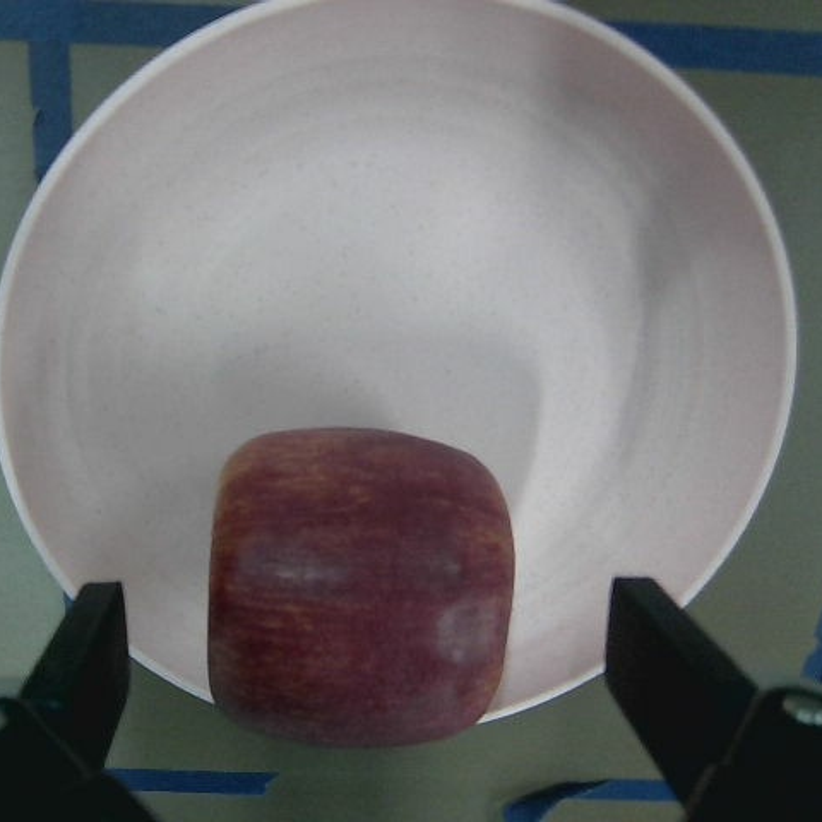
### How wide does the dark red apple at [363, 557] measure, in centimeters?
6.2 cm

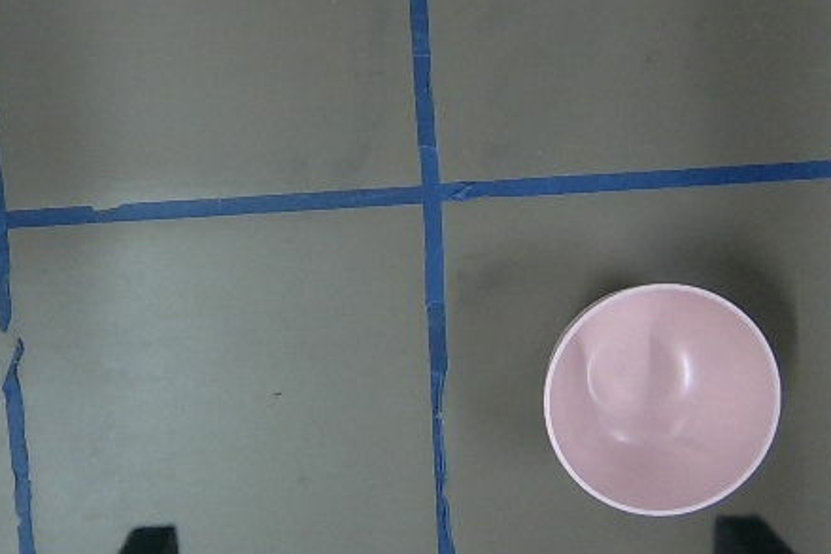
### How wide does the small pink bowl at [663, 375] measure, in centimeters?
12.1 cm

